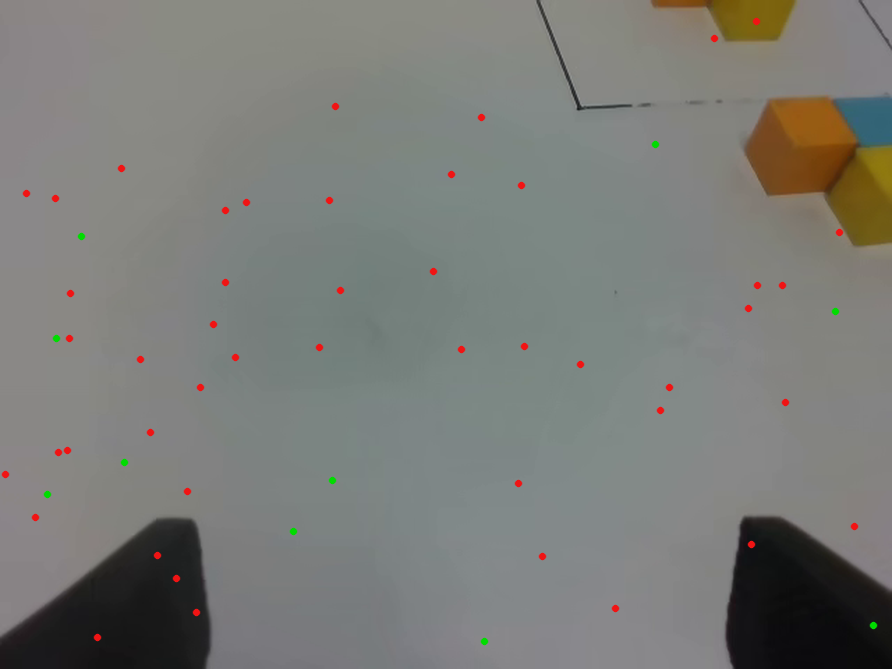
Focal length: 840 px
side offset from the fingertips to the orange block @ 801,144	0.189m to the right.
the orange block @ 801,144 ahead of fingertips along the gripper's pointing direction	0.368m.
